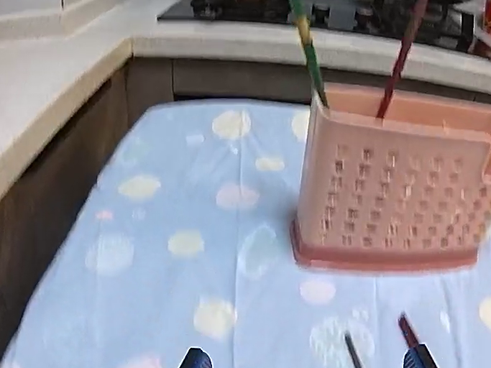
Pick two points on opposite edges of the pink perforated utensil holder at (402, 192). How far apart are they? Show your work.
Real size ~ 15.8 cm
Edges: (393, 271), (417, 94)
Size in pixels = sqrt((417 - 393)**2 + (271 - 94)**2) = 179 px
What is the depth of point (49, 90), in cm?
49.1
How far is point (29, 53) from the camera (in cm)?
60.5
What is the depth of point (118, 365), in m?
0.285
